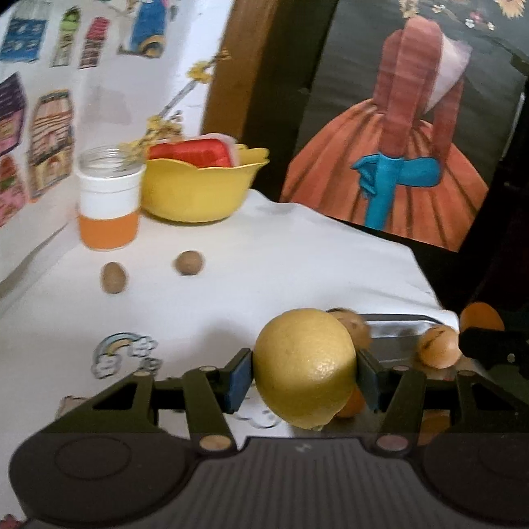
If the box drawn around the large yellow lemon @ (x=304, y=353) is expanded until it covers the orange dress @ (x=438, y=215) too, which vertical edge of the box stays where it was, the left or right one?
Answer: Left
A curtain drawn across the picture starting from the right side would cover which first, the white-and-orange jar @ (x=110, y=179) or the orange dress @ (x=438, y=215)?
Answer: The orange dress
If my eyes are on the white-and-orange jar @ (x=110, y=179) and I'm where the camera is, should I glance right or left to spot the large yellow lemon @ (x=304, y=353)?
Answer: Right
Would the large yellow lemon @ (x=304, y=353) need a longer hook than the white-and-orange jar @ (x=110, y=179) to pull it in to the camera?
Answer: No
